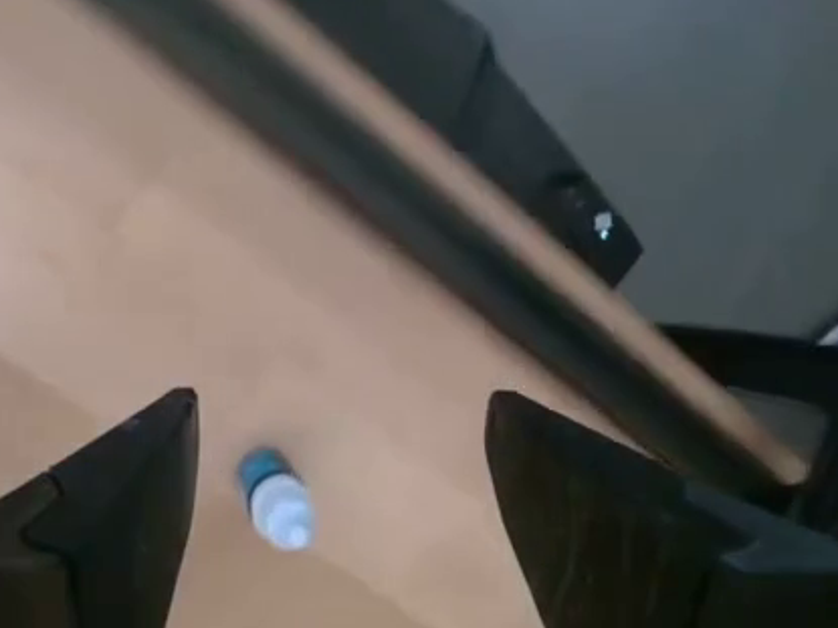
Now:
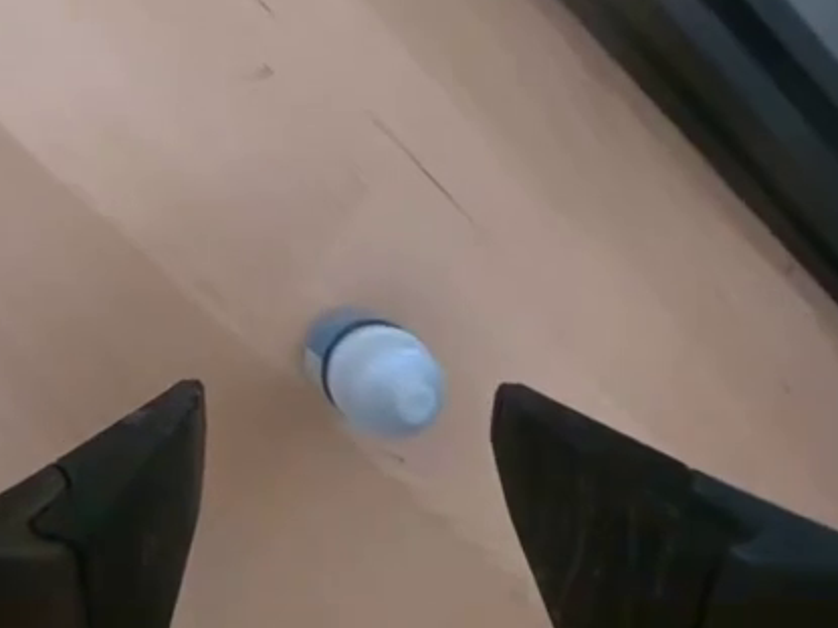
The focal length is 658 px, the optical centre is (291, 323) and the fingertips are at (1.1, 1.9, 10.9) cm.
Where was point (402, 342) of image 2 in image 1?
[296, 494]
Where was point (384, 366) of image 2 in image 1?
[284, 512]
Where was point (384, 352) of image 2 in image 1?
[285, 501]
